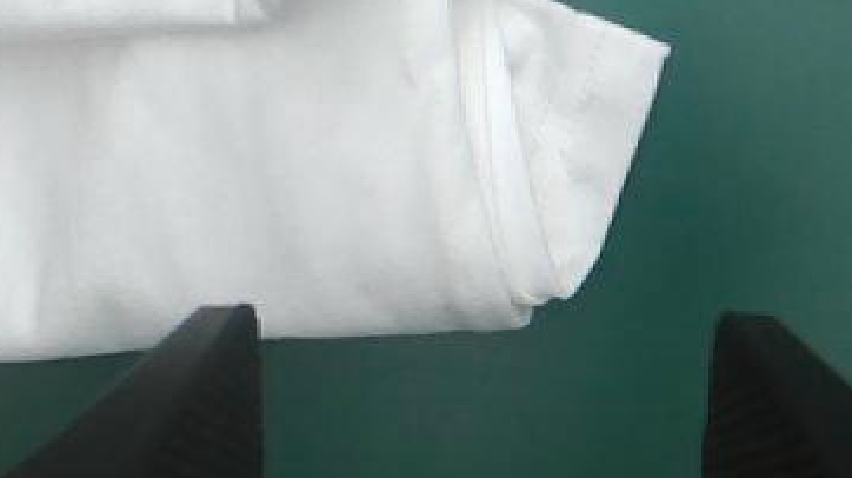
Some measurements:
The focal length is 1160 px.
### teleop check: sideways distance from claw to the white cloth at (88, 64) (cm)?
8.3 to the left

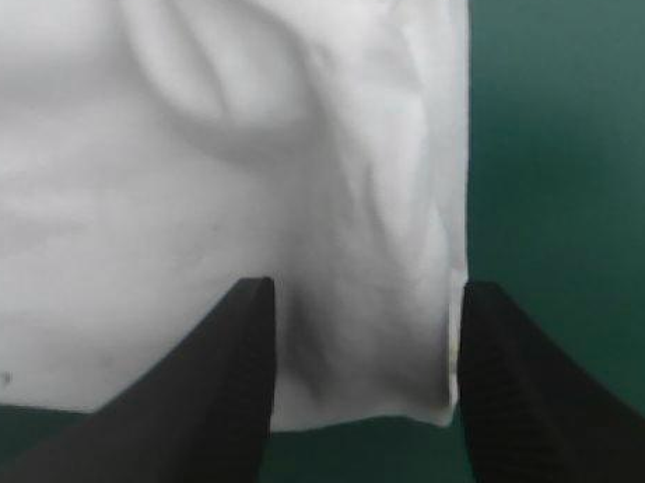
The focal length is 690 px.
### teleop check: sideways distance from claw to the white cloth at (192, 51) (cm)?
2.9 to the left

